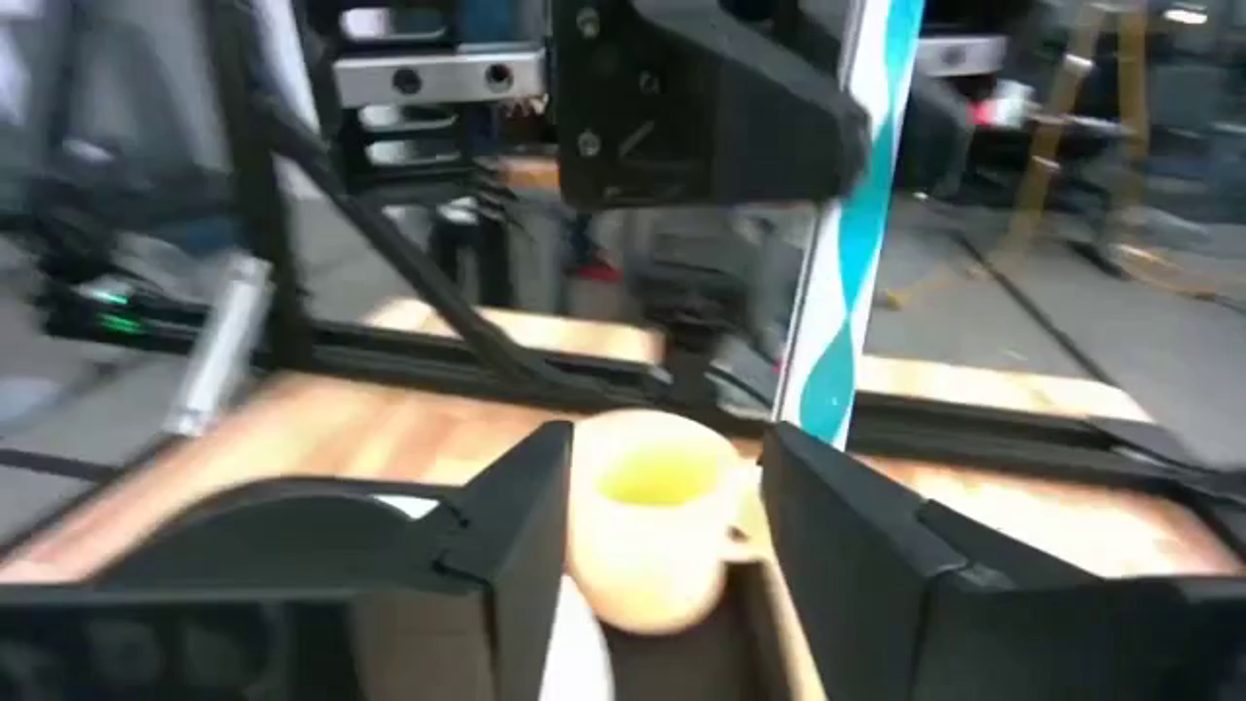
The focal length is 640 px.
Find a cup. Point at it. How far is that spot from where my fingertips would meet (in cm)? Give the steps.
Where the fingertips would meet: pixel (679, 455), depth ≈ 10.9 cm
Cup: pixel (660, 511), depth ≈ 28.6 cm
Ahead = object depth - fingertip depth = 28.6 - 10.9 = 17.7 cm
Right of the fingertips ≈ 0.9 cm
Down from the fingertips ≈ 5.6 cm
Distance = √(ahead² + right² + down²) = √(17.7² + 0.9² + 5.6²) = 18.6 cm
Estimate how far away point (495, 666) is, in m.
0.064
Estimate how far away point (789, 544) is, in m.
0.092
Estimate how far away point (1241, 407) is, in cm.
222.1
